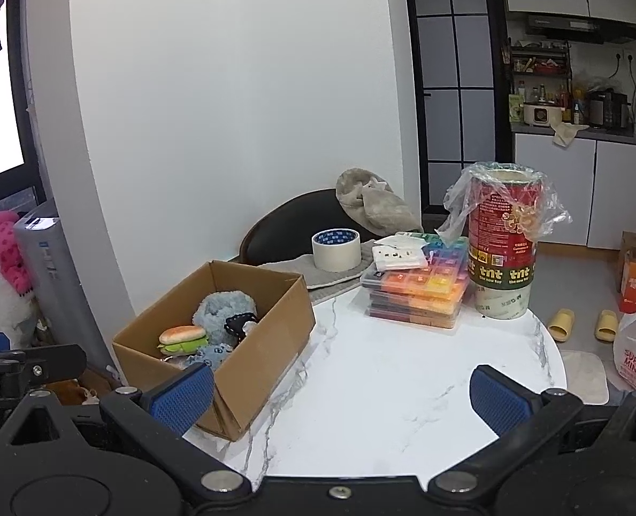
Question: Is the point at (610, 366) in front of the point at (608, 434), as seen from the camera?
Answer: No

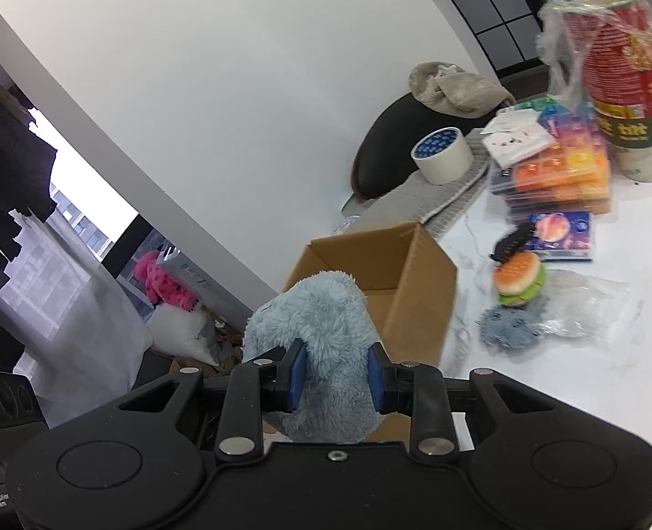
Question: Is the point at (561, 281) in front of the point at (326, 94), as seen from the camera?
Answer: Yes

